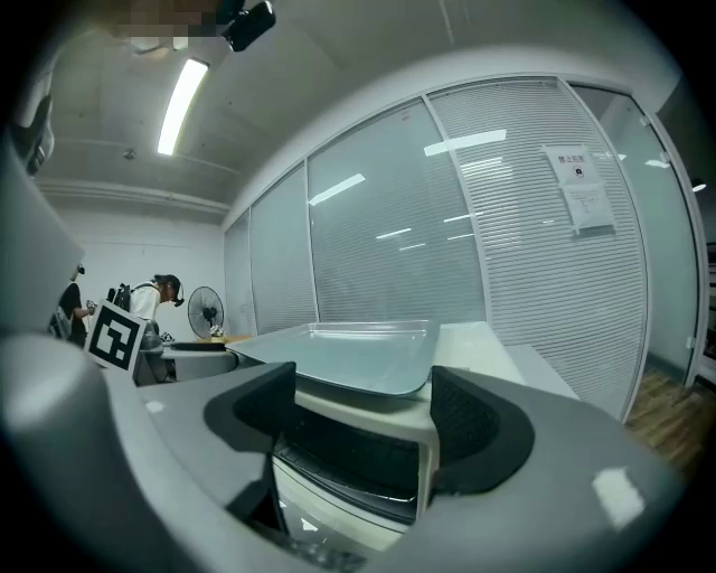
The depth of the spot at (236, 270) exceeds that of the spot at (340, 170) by 967 millimeters.
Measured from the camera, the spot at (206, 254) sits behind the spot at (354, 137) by 1161 millimeters.
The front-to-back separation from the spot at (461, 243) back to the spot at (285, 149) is 715 millimeters.
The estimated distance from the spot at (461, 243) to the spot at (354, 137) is 1084 millimeters.
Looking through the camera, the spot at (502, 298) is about 633 millimeters away.
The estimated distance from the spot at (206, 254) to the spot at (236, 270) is 850 millimeters.
